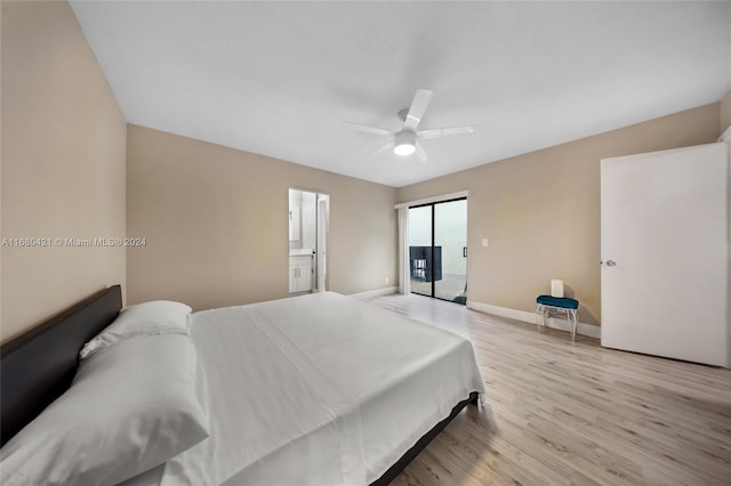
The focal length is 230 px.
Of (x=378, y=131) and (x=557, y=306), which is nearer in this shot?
(x=378, y=131)

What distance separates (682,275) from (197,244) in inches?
209

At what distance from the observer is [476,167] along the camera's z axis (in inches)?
159

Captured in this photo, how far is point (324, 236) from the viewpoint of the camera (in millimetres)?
4598

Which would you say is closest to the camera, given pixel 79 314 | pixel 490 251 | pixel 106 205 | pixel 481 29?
pixel 79 314

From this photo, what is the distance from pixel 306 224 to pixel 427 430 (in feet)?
16.8

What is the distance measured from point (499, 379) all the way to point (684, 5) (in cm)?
273

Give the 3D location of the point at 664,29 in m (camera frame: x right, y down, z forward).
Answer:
(1.92, -1.37, 1.49)

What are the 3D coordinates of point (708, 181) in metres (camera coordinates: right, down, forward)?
(3.18, -0.57, 2.15)

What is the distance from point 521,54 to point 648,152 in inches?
88.6

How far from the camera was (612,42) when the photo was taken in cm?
158

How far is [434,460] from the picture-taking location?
1.27 metres

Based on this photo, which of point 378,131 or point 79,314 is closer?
point 79,314

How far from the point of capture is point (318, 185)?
4086 mm

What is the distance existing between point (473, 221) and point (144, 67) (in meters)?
4.40

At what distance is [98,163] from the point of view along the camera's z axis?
1.71 metres

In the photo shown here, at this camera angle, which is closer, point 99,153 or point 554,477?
point 554,477

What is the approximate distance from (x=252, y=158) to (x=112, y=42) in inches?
72.6

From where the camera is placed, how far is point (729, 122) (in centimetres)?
211

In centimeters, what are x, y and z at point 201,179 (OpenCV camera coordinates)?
(-212, -82, 302)

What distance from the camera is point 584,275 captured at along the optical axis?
298 centimetres

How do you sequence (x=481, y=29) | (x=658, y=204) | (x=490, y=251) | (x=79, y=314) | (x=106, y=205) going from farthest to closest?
1. (x=490, y=251)
2. (x=658, y=204)
3. (x=106, y=205)
4. (x=481, y=29)
5. (x=79, y=314)

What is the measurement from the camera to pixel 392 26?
4.80ft
